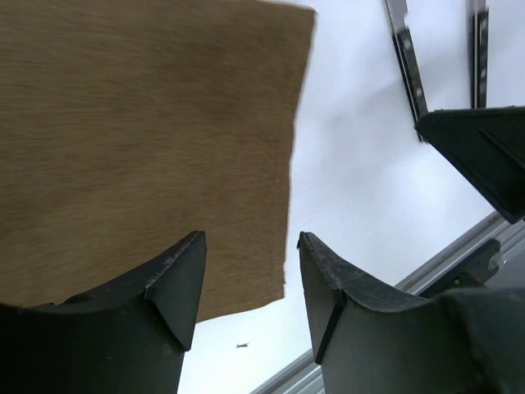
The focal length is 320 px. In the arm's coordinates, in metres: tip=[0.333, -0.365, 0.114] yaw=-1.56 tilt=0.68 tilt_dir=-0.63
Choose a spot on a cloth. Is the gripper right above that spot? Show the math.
Cloth: at (148, 111)
Where the gripper would land: (198, 182)
Error right in the picture ≈ -0.028 m
Error up in the picture ≈ 0.050 m
Picture right, in the arm's axes = (cos(yaw), sin(yaw)) = (cos(-1.56), sin(-1.56)) = (0.011, -1.000)
Picture up, in the arm's axes = (-sin(yaw), cos(yaw)) = (1.000, 0.011)
Move = error right * picture right + error up * picture up = -0.028 * (0.011, -1.000) + 0.050 * (1.000, 0.011) = (0.050, 0.029) m
Goal = tip + move = (0.333, -0.365) + (0.050, 0.029) = (0.383, -0.336) m
Distance to move = sqrt(0.050^2 + 0.029^2) = 0.058 m
Lined up (within 0.02 m)? 0.058 >= 0.02, so no
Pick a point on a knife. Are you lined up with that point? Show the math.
Knife: at (478, 16)
Where the gripper would land: (198, 182)
Error right in the picture ≈ 0.266 m
Error up in the picture ≈ 0.121 m
Picture right, in the arm's axes = (cos(yaw), sin(yaw)) = (cos(-1.56), sin(-1.56)) = (0.011, -1.000)
Picture up, in the arm's axes = (-sin(yaw), cos(yaw)) = (1.000, 0.011)
Move = error right * picture right + error up * picture up = 0.266 * (0.011, -1.000) + 0.121 * (1.000, 0.011) = (0.124, -0.265) m
Goal = tip + move = (0.333, -0.365) + (0.124, -0.265) = (0.457, -0.630) m
Distance to move = sqrt(0.124^2 + (-0.265)^2) = 0.293 m
Lined up (within 0.02 m)? 0.293 >= 0.02, so no
